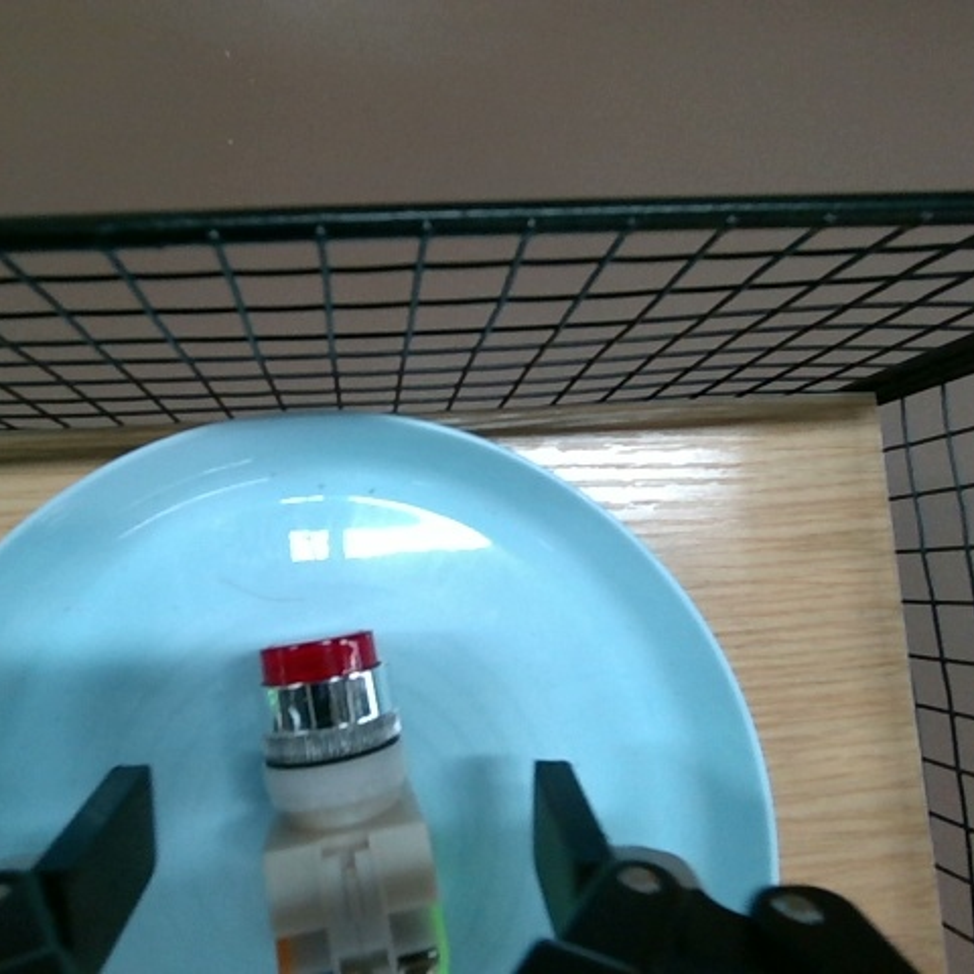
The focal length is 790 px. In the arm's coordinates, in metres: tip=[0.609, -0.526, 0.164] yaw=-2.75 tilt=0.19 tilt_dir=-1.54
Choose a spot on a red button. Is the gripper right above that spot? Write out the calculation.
Red button: at (325, 741)
Spot straight below the gripper: (344, 793)
Gap right in the image ≈ -0.004 m
Gap up in the image ≈ 0.014 m
Image right, in the arm's axes = (cos(yaw), sin(yaw)) = (cos(-2.75), sin(-2.75)) = (-0.924, -0.382)
Image up, in the arm's axes = (-sin(yaw), cos(yaw)) = (0.382, -0.924)
Move = gap right * image right + gap up * image up = -0.004 * (-0.924, -0.382) + 0.014 * (0.382, -0.924) = (0.009, -0.011) m
Target = tip + move = (0.609, -0.526) + (0.009, -0.011) = (0.618, -0.537) m
Distance to move = sqrt(0.009^2 + (-0.011)^2) = 0.014 m
Lined up (within 0.02 m)? 0.014 < 0.02, so yes
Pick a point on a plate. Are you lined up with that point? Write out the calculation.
Plate: at (41, 611)
Spot straight below the gripper: (344, 793)
Gap right in the image ≈ -0.065 m
Gap up in the image ≈ 0.039 m
Image right, in the arm's axes = (cos(yaw), sin(yaw)) = (cos(-2.75), sin(-2.75)) = (-0.924, -0.382)
Image up, in the arm's axes = (-sin(yaw), cos(yaw)) = (0.382, -0.924)
Move = gap right * image right + gap up * image up = -0.065 * (-0.924, -0.382) + 0.039 * (0.382, -0.924) = (0.075, -0.011) m
Target = tip + move = (0.609, -0.526) + (0.075, -0.011) = (0.684, -0.537) m
Distance to move = sqrt(0.075^2 + (-0.011)^2) = 0.076 m
Lined up (within 0.02 m)? 0.076 >= 0.02, so no
